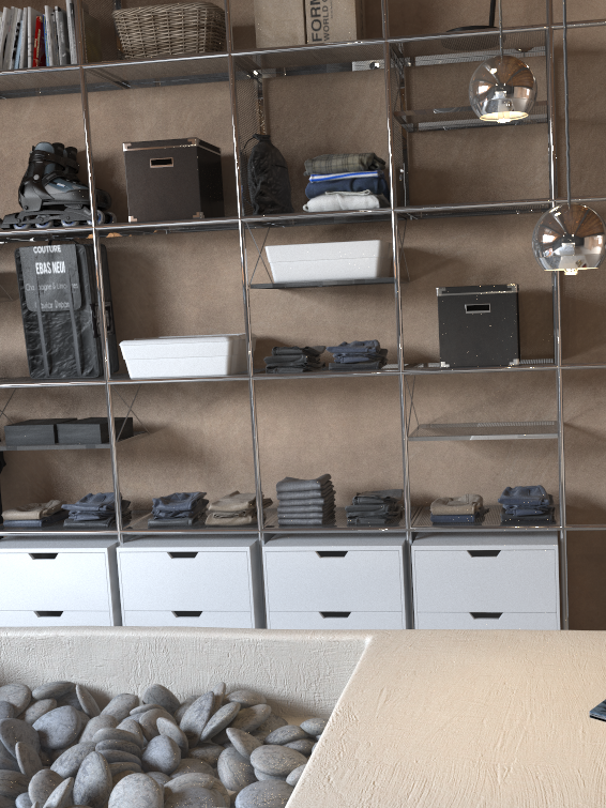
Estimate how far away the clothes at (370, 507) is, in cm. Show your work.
Edges: (345, 510), (401, 506)
Real size ≈ 22.1 cm
Apparent size = √((401 - 345)² + (510 - 506)²) = 56 px
Focal length ≈ 950 px
Distance from the camera = focal length · real size / apparent size = 950 · 22.1 / 56 = 374.9 cm
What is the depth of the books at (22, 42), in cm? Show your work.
Edges: (21, 7), (21, 69)
Real size ≈ 23.9 cm
Apparent size = 69 - 7 = 62 px
Distance from the camera = focal length · real size / apparent size = 950 · 23.9 / 62 = 366.2 cm
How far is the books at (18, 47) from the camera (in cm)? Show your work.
Edges: (22, 17), (15, 69)
Real size ≈ 20.0 cm
Apparent size = √((22 - 15)² + (69 - 17)²) = 52 px
Distance from the camera = focal length · real size / apparent size = 950 · 20.0 / 52 = 365.4 cm
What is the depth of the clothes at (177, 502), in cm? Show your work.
Edges: (152, 504), (207, 501)
Real size ≈ 22.0 cm
Apparent size = √((207 - 152)² + (504 - 501)²) = 55 px
Distance from the camera = focal length · real size / apparent size = 950 · 22.0 / 55 = 380.0 cm
